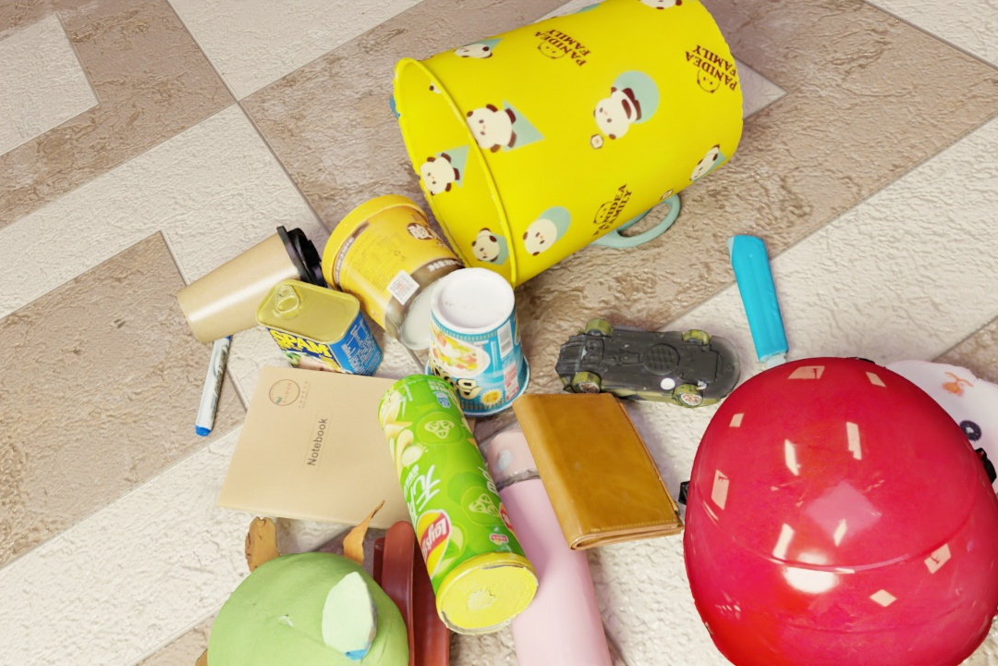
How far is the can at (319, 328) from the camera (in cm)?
81.5
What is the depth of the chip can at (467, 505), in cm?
65.1
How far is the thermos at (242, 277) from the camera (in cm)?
86.5
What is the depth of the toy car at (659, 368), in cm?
73.6
